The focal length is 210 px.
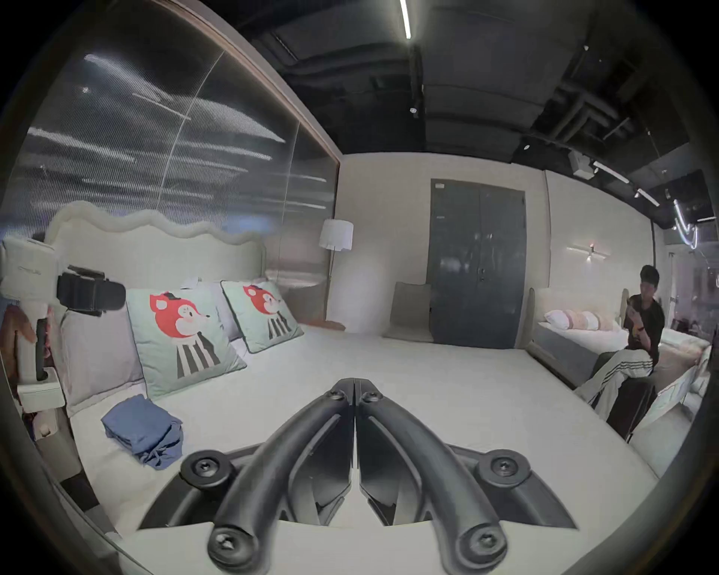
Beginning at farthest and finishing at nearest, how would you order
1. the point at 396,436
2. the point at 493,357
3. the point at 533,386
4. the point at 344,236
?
the point at 344,236, the point at 493,357, the point at 533,386, the point at 396,436

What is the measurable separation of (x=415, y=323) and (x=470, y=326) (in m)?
1.185

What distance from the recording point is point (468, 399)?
0.627 m

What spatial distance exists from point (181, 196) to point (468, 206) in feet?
10.136

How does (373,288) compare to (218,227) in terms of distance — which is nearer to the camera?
(218,227)

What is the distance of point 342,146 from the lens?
2.954 m

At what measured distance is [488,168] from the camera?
240.9 centimetres

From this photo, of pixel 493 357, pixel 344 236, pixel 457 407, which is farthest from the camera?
pixel 344 236

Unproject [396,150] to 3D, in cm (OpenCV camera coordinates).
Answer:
(55.2, -207.3, 273.4)

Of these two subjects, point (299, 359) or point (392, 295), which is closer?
point (299, 359)

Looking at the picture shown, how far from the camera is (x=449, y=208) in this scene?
8.594ft

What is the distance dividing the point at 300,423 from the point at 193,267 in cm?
129.1

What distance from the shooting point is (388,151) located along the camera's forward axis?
9.064 ft

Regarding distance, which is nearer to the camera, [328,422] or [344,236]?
[328,422]

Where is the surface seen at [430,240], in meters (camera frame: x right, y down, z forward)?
(0.948, -0.645, 2.717)

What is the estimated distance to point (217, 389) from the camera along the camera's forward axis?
0.552 metres

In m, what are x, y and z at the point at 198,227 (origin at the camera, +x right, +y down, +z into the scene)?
(-0.951, -0.362, 0.987)

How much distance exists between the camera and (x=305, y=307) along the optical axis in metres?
2.495

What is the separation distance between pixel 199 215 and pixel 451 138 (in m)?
2.910

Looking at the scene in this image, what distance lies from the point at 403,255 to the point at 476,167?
1.745m

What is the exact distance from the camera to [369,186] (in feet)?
9.433

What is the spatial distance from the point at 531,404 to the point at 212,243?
1.787 m

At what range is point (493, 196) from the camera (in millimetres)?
2439
